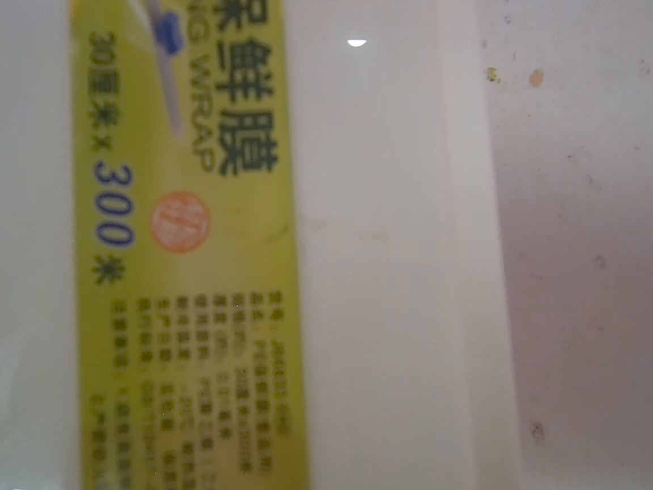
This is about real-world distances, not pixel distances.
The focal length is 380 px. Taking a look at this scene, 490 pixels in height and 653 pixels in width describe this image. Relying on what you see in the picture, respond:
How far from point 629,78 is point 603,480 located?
0.560ft

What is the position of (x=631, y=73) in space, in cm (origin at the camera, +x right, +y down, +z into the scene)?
(14.2, -7.4, 20.7)

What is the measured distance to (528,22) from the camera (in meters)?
0.198

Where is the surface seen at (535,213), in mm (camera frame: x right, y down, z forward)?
(91, -12, 184)

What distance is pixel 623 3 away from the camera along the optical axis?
8.34 inches

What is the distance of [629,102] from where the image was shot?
0.671 ft

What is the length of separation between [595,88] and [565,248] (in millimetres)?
74

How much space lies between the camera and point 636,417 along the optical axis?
0.595 ft

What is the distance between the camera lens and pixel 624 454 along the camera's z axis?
17.7 cm

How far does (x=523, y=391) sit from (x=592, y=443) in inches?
1.50

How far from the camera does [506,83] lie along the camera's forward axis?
19.0 centimetres

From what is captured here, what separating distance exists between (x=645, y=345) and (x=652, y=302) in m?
0.019

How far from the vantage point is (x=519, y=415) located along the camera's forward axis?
0.169 metres

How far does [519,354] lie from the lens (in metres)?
0.171
